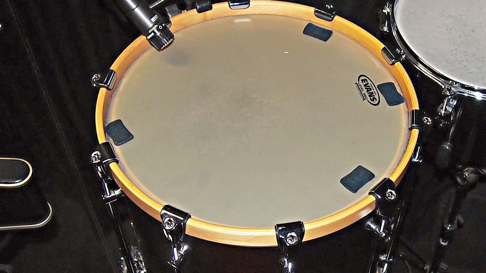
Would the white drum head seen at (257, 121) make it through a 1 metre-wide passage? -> Yep
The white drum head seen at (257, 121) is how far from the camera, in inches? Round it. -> It's roughly 47 inches from the lens.
